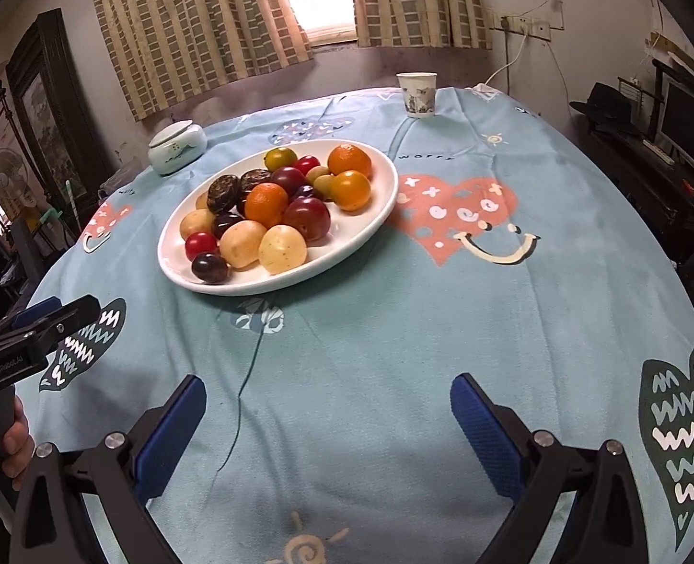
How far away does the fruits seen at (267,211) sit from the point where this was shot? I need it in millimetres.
256 millimetres.
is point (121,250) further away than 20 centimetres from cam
Yes.
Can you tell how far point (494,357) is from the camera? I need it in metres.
0.16 metres.
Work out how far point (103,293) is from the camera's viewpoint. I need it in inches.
11 inches.
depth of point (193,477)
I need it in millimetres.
136 millimetres.
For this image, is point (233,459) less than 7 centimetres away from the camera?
No.
